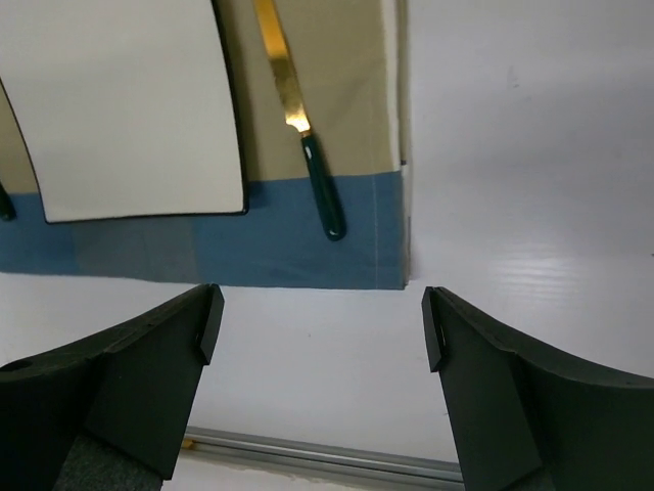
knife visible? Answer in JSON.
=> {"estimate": true}
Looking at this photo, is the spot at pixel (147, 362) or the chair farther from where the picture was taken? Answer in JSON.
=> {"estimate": null}
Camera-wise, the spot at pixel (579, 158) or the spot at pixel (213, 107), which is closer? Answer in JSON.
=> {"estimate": "spot at pixel (579, 158)"}
